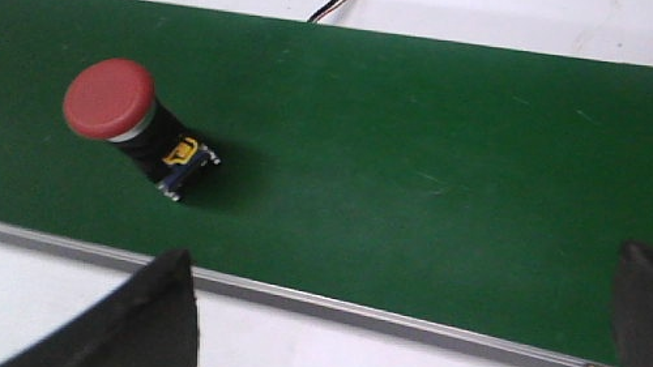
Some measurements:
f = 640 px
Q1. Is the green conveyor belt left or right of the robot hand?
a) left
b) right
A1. b

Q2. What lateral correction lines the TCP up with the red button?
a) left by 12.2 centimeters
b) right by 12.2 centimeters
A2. a

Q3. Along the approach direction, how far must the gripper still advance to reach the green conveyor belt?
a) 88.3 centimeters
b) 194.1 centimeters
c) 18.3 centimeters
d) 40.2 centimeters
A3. c

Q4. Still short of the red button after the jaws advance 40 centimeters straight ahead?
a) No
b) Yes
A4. a

